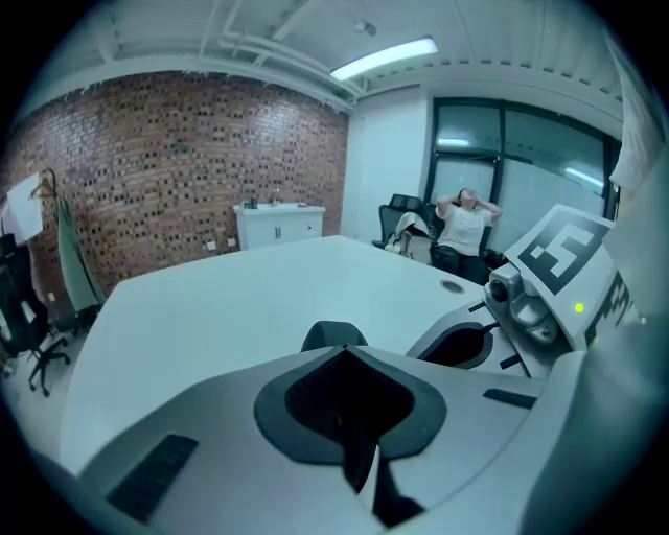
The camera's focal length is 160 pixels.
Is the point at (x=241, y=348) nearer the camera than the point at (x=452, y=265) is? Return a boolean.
true
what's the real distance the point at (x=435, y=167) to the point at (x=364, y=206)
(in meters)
1.21 metres
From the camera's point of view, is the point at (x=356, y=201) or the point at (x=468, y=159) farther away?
the point at (x=356, y=201)
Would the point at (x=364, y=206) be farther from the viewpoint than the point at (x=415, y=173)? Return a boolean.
true
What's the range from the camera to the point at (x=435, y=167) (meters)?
1.82 metres
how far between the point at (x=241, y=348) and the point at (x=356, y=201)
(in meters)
2.66 metres
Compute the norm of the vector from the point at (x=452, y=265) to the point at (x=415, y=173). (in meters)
1.33 metres
